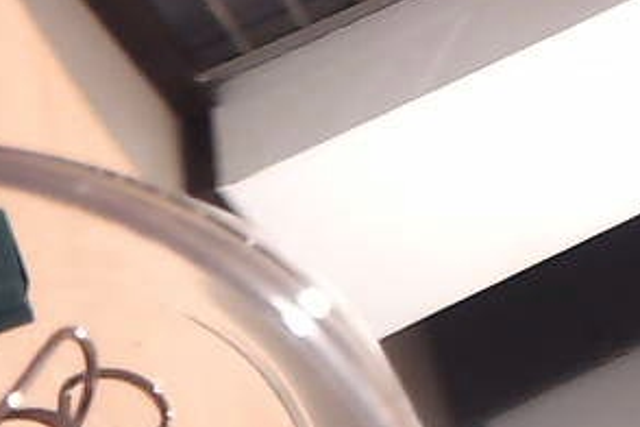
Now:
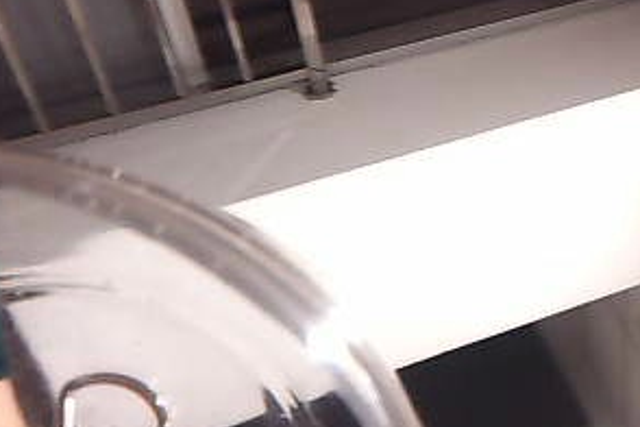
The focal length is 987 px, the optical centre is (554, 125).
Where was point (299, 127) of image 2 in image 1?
[473, 12]
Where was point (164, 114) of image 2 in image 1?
[348, 19]
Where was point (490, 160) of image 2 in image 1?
out of view
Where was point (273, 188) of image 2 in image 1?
[458, 75]
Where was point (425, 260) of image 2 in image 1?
[615, 124]
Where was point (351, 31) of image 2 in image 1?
out of view
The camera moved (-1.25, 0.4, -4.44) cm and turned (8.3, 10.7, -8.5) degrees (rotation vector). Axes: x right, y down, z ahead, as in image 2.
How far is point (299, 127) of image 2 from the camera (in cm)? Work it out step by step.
Same point in image 1: (473, 12)
Lens distortion: small
With the camera's turn undone = (473, 12) rotated by (-8.3, -10.7, 8.5) degrees = (292, 129)
Disparity in x = 292 − 299 = -7 px, too small to triangulate
Estimated depth ≈ 316.6 cm
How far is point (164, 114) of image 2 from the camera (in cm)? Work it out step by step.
Same point in image 1: (348, 19)
Lens distortion: small
With the camera's turn undone = (348, 19) rotated by (-8.3, -10.7, 8.5) degrees = (157, 115)
Disparity in x = 157 − 164 = -7 px, too small to triangulate
Estimated depth ≈ 325.4 cm
